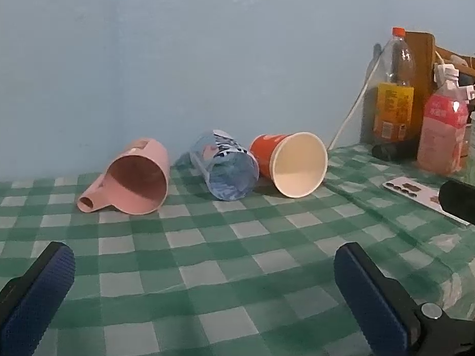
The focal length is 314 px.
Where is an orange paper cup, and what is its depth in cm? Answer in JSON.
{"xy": [291, 163], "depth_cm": 45.6}
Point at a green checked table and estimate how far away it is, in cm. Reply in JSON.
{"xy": [154, 267], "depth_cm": 26.3}
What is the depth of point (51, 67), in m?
0.41
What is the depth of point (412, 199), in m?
0.37
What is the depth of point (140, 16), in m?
0.43
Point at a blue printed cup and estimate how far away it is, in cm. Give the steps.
Pixel: (228, 166)
Endpoints: (202, 178), (247, 150)
Size in pixels = sqrt((247 - 202)^2 + (178 - 150)^2) = 53 px
Physical size: about 6.5 cm
Distance from the camera = focal length * physical size / size in pixels = 314 * 6.5 / 53 = 38.5 cm
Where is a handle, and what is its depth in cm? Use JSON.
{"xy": [93, 198], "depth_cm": 35.0}
